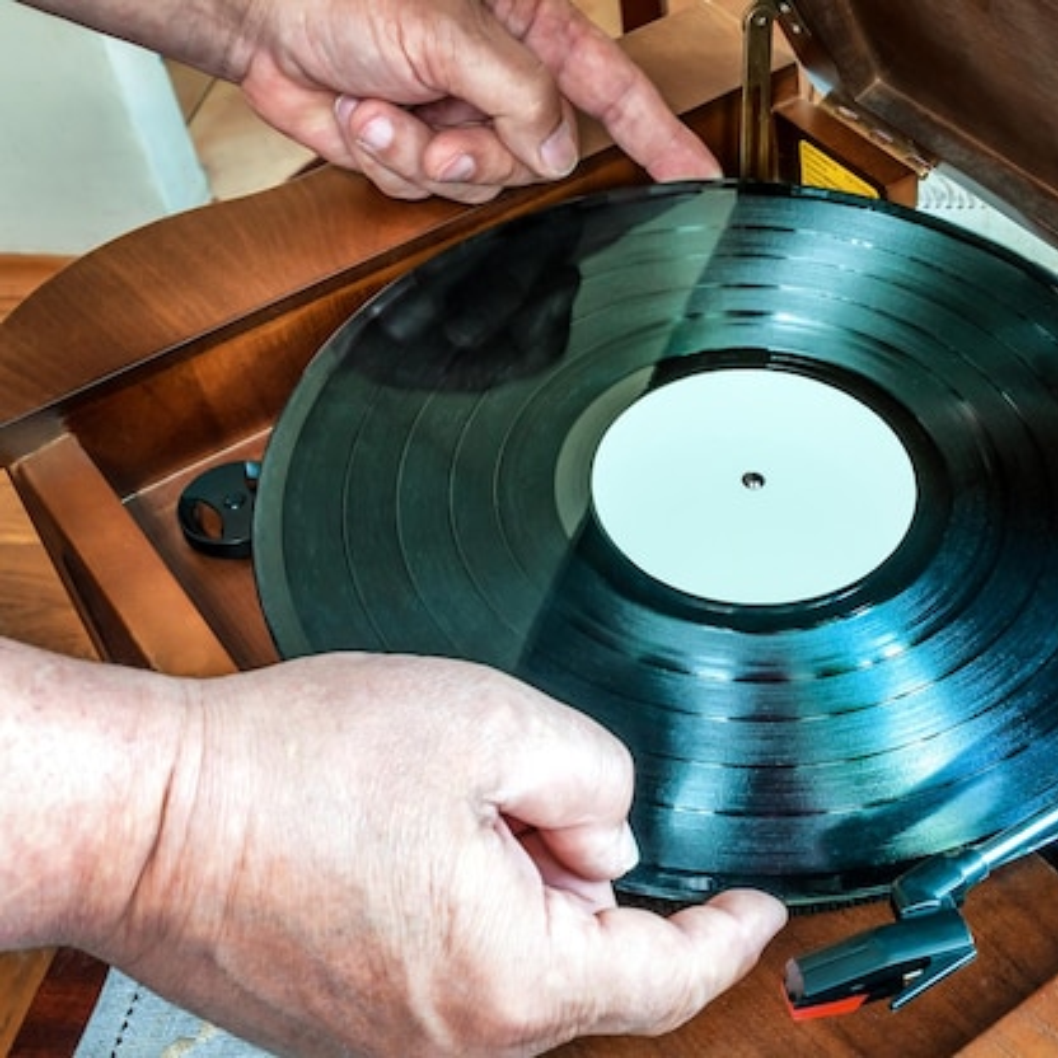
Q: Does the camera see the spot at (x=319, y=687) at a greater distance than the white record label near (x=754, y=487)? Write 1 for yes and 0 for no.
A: 0
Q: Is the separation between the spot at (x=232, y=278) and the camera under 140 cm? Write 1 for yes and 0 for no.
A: 1
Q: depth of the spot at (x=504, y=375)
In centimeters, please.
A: 78.1 cm
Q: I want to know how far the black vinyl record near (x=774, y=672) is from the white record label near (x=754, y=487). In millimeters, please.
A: 88 mm
